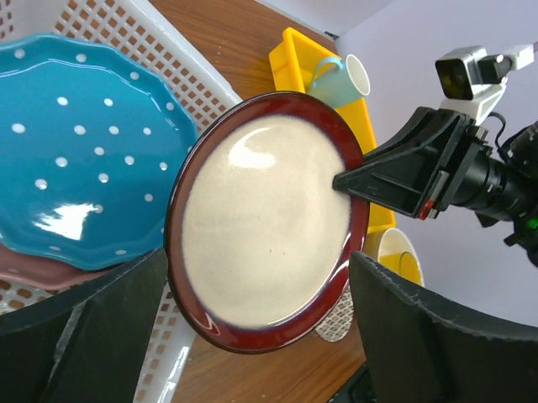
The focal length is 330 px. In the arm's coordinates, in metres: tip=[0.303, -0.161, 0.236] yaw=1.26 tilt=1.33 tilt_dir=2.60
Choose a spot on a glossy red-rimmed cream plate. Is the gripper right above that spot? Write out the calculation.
Glossy red-rimmed cream plate: pixel (239, 339)
Spot straight below the gripper: (171, 279)
Error right in the picture: about 0.066 m
Error up in the picture: about -0.033 m
Picture right, in the arm's axes = (cos(yaw), sin(yaw)) = (cos(1.26), sin(1.26)) = (0.306, 0.952)
Picture up, in the arm's axes = (-sin(yaw), cos(yaw)) = (-0.952, 0.306)
Move = error right * picture right + error up * picture up = 0.066 * (0.306, 0.952) + (-0.033) * (-0.952, 0.306) = (0.052, 0.053) m
New position = tip + move = (0.303, -0.161) + (0.052, 0.053) = (0.355, -0.108) m
Length of the move = sqrt(0.052^2 + 0.053^2) = 0.074 m
Lined up (within 0.02 m)? 0.074 >= 0.02, so no
